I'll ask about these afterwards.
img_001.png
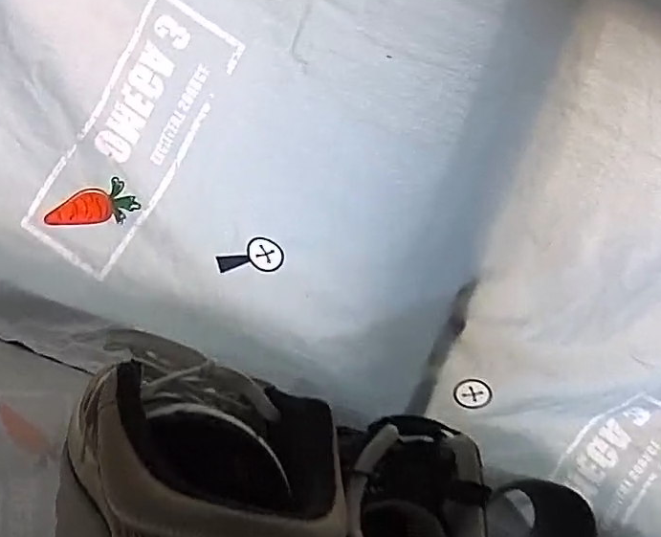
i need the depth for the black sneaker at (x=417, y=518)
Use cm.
27.6 cm
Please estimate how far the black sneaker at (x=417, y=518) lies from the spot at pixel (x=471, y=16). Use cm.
34.5 cm
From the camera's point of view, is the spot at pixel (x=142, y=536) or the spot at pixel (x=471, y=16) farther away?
the spot at pixel (x=471, y=16)
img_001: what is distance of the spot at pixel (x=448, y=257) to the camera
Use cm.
50.6 cm
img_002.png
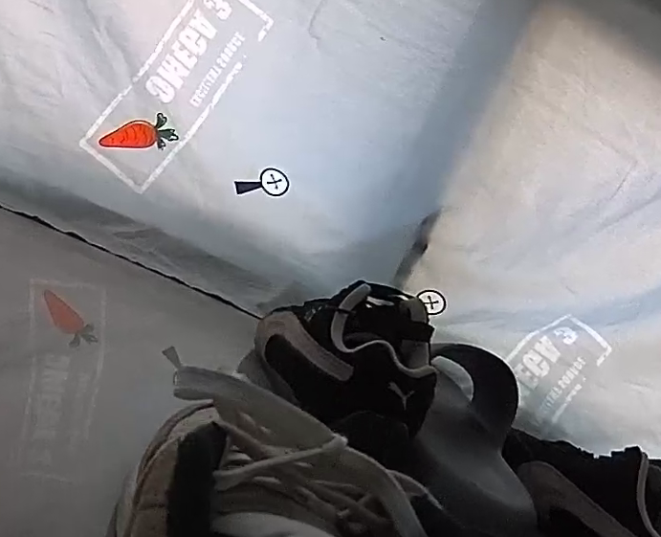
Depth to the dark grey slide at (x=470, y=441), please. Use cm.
46.9 cm
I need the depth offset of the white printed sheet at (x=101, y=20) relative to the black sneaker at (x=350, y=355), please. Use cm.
24.9 cm
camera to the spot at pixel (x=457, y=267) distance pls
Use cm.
67.4 cm
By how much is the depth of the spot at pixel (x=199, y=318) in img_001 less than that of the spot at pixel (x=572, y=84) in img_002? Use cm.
8.7 cm
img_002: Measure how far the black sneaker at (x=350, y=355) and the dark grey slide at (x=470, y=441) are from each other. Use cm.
13.2 cm
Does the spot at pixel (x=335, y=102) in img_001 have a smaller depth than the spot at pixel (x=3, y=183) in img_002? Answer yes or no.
yes
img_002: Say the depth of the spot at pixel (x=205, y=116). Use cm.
66.9 cm
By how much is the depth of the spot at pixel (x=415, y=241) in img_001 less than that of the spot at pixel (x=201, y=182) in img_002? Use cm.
17.8 cm
